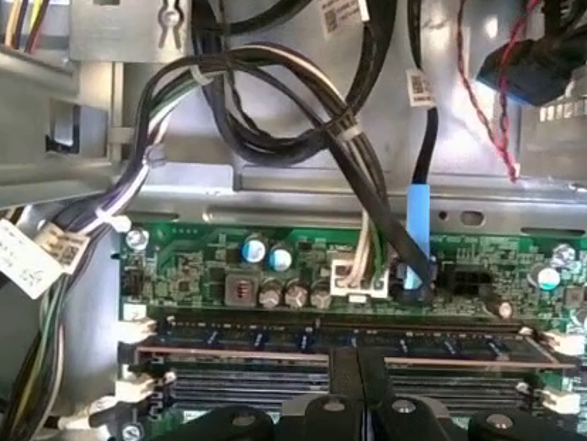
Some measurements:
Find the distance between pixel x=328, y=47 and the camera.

21.0 centimetres

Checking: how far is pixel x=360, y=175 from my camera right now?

14.8 centimetres

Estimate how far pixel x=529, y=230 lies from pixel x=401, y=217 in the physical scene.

5.1 centimetres

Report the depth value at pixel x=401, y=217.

20.6 centimetres

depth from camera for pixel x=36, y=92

14.1 centimetres

